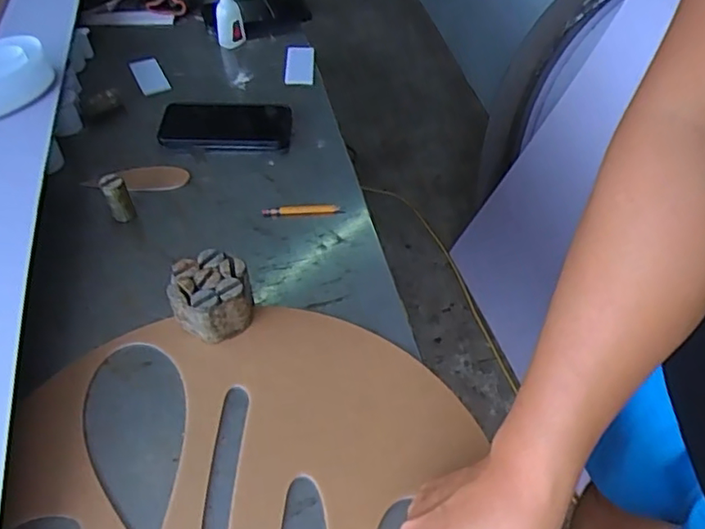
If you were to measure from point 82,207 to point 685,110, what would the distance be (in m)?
0.597

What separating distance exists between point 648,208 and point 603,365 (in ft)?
0.307

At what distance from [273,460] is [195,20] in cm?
70.6

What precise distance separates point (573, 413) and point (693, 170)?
0.150 metres

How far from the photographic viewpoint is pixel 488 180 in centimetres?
162.1

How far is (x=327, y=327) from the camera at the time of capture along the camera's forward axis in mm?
568

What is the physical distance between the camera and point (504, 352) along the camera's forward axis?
139.9cm

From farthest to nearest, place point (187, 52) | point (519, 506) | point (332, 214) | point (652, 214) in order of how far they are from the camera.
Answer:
point (187, 52) > point (332, 214) > point (519, 506) > point (652, 214)

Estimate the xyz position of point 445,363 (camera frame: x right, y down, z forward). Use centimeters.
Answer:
(21.9, 23.2, 138.3)

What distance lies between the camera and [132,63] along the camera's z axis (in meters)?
0.826

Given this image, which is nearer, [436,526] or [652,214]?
[652,214]

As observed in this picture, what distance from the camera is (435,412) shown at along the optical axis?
0.514m

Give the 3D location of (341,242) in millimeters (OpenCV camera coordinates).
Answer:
(-12, -24, 640)

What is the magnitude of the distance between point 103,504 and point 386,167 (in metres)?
1.408

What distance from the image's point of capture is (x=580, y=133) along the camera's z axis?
1.347 m

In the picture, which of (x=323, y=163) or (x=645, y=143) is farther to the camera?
(x=323, y=163)

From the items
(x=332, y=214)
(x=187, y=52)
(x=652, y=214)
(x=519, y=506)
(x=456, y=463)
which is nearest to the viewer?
(x=652, y=214)

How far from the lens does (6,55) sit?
2.209 feet

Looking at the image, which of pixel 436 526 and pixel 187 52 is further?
pixel 187 52

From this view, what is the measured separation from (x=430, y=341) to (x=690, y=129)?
113.6 cm

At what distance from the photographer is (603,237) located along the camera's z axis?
335mm

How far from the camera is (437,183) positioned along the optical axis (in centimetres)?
167.8

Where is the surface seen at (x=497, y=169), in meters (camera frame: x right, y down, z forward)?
(0.395, -0.260, 1.607)
